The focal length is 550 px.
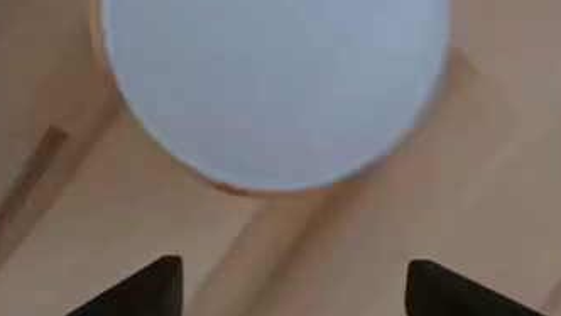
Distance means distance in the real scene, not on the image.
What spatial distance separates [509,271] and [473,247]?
0.015m

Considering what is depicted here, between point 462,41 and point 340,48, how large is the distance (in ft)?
0.289

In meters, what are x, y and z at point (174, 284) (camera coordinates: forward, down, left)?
(0.096, 0.023, 0.019)

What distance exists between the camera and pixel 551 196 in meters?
0.161

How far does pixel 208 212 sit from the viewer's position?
137mm

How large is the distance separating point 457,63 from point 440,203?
0.038 m

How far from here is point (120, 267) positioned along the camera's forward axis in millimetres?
134

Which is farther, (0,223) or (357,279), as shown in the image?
(357,279)

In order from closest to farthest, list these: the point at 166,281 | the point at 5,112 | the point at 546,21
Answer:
the point at 166,281, the point at 5,112, the point at 546,21

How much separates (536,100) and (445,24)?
95 millimetres

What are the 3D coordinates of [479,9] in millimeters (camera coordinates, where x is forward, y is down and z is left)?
(145, -38, -51)

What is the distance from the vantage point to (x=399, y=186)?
148 mm

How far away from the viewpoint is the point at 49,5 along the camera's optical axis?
12.0 cm

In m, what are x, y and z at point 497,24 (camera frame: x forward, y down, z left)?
(0.146, -0.034, -0.056)

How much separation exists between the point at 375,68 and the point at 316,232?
81 millimetres

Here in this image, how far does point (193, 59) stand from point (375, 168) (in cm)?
9.0

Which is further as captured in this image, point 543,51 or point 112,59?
point 543,51

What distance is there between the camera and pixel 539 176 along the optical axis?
15.8cm

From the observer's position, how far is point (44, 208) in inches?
5.01

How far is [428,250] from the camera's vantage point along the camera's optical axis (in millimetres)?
154

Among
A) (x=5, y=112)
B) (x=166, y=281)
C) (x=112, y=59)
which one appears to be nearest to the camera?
(x=112, y=59)

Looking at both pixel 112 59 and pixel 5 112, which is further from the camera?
pixel 5 112

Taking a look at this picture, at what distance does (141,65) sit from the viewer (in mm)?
63
